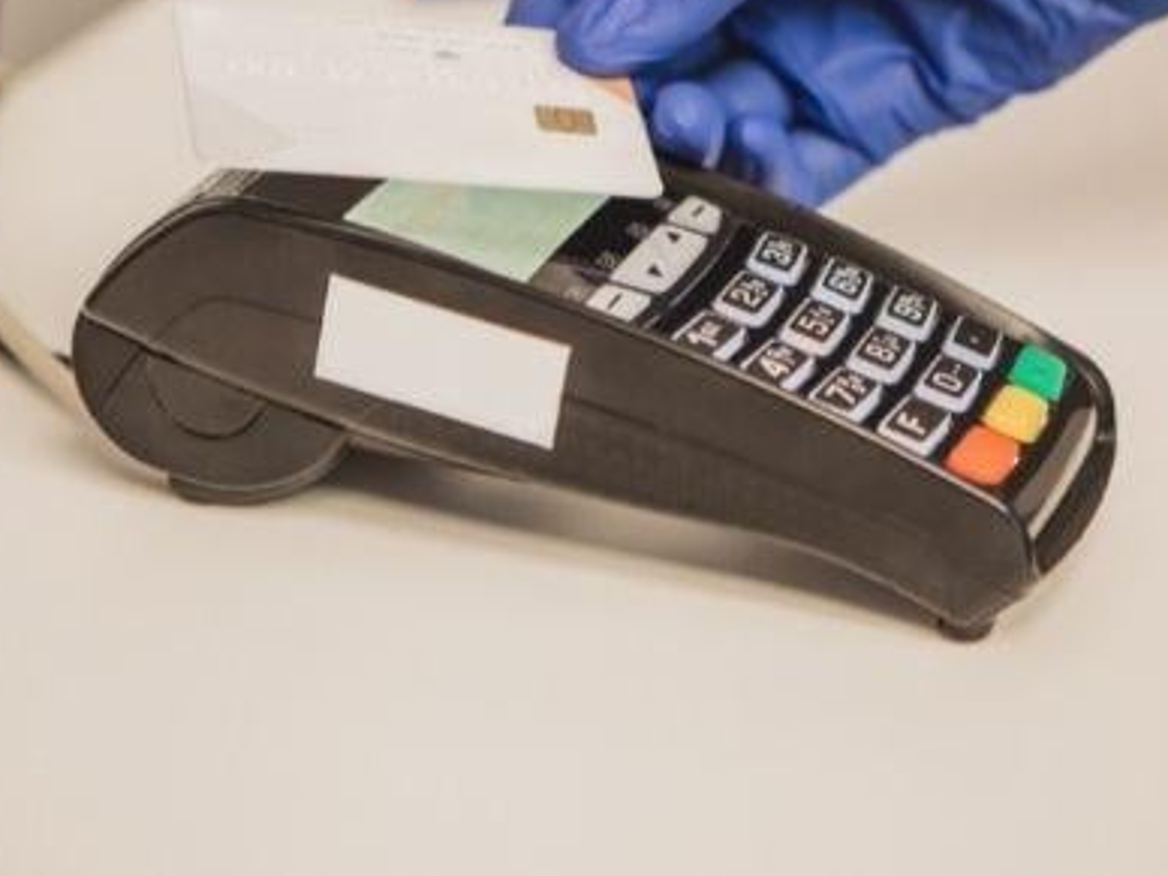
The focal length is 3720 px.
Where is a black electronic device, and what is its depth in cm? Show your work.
Pixel: (651, 374)
Edge pixels: (91, 302), (1112, 447)
Apparent size = sqrt((1112 - 91)^2 + (447 - 302)^2) = 1031 px
Actual size ≈ 17.6 cm
Depth = focal length * actual size / apparent size = 3720 * 17.6 / 1031 = 63.5 cm
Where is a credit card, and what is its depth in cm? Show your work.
Pixel: (404, 103)
Edge pixels: (182, 73), (645, 139)
Apparent size = sqrt((645 - 182)^2 + (139 - 73)^2) = 468 px
Actual size ≈ 8.1 cm
Depth = focal length * actual size / apparent size = 3720 * 8.1 / 468 = 64.4 cm
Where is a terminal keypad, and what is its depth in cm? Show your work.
Pixel: (838, 338)
Edge pixels: (633, 248), (1049, 422)
Apparent size = sqrt((1049 - 633)^2 + (422 - 248)^2) = 451 px
Actual size ≈ 7.7 cm
Depth = focal length * actual size / apparent size = 3720 * 7.7 / 451 = 63.5 cm
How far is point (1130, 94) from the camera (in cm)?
80.9
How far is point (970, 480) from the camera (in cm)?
61.8
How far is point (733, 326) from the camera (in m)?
0.634
